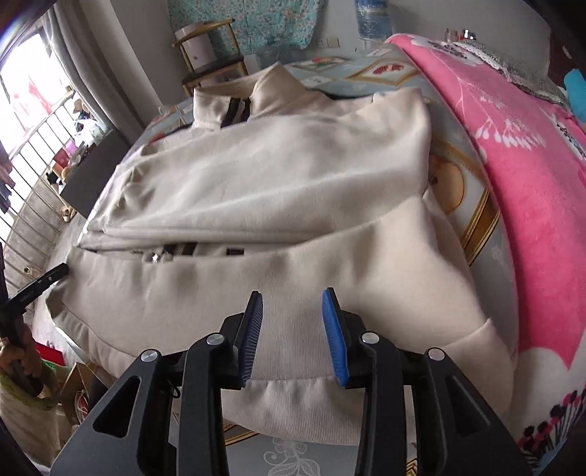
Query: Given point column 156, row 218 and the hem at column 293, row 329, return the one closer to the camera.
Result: I'd say the hem at column 293, row 329.
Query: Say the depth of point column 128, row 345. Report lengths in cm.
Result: Depth: 13.6 cm.
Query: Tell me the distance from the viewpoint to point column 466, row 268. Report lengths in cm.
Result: It's roughly 10.4 cm from the lens.
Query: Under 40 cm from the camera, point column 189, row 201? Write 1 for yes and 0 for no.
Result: 1
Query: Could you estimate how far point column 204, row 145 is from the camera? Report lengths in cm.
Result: I'd say 25.4 cm.
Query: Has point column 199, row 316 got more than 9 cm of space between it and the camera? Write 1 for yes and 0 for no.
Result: 1
